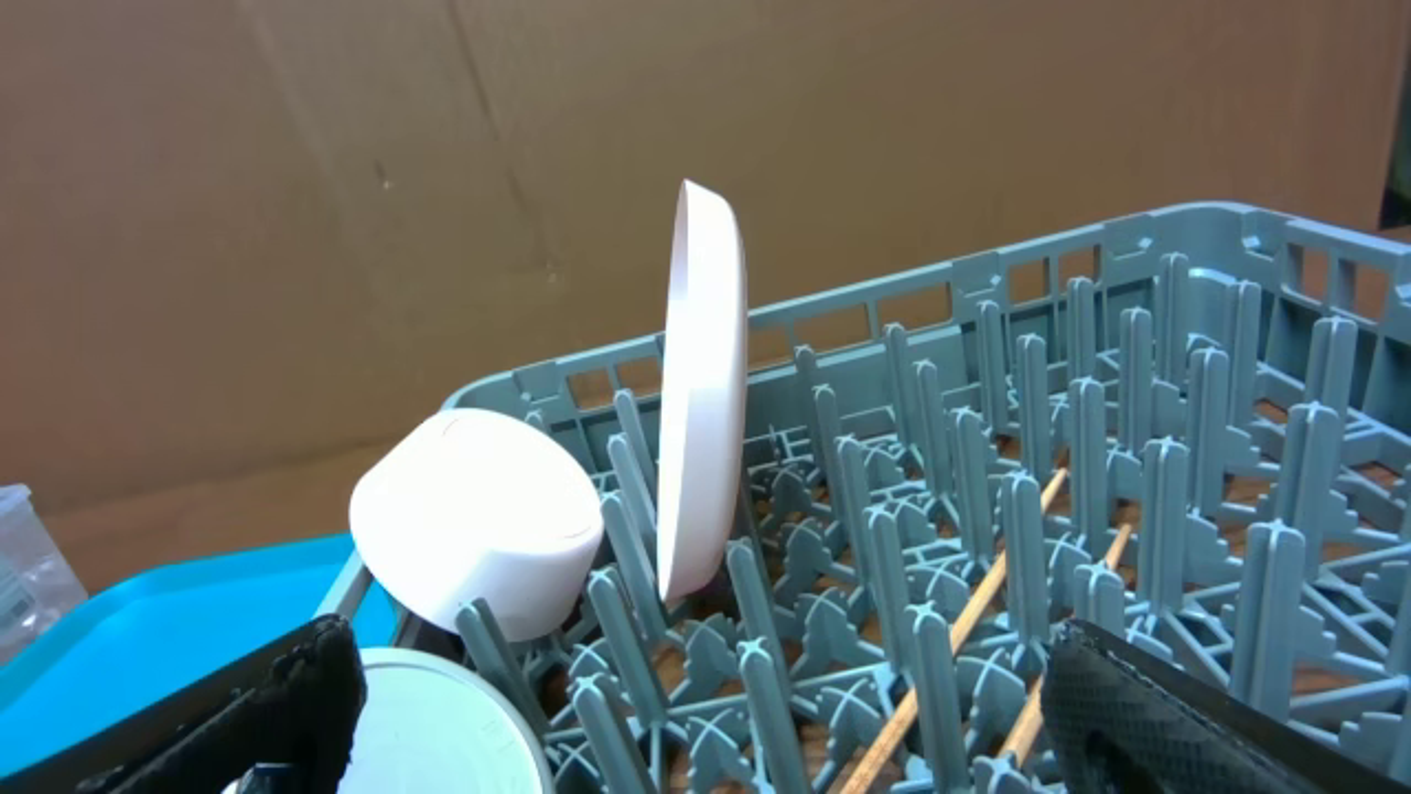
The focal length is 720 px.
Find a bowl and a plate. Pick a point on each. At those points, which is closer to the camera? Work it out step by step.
Bowl: pixel (475, 519), depth ≈ 31.0 cm
Plate: pixel (706, 376), depth ≈ 24.1 cm
Depths: 24.1 < 31.0
Closer: plate
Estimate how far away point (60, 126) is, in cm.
55.9
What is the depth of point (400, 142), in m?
0.558
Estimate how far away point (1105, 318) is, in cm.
44.2
